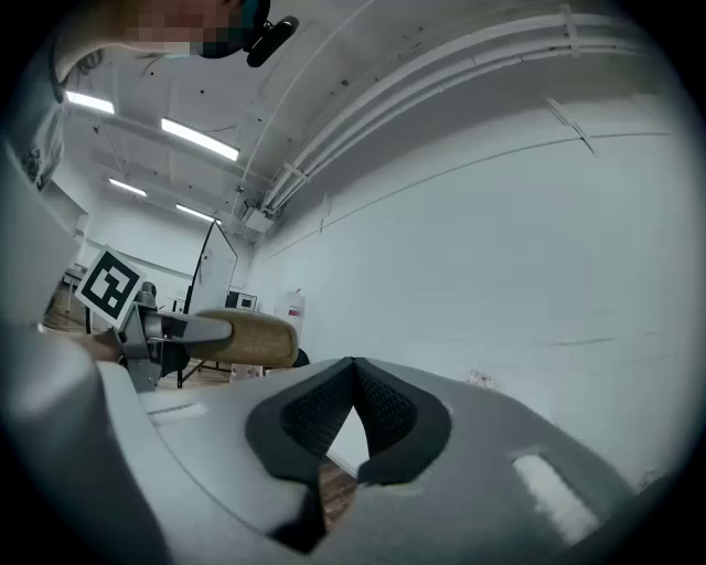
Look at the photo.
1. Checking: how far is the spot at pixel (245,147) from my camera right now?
around 202.3 centimetres
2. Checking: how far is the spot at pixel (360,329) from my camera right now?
around 113.9 centimetres
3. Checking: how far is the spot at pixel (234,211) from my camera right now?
around 340.7 centimetres
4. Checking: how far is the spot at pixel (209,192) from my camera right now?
around 287.2 centimetres
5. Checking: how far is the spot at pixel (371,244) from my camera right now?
around 127.6 centimetres
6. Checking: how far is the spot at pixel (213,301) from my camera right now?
around 140.7 centimetres
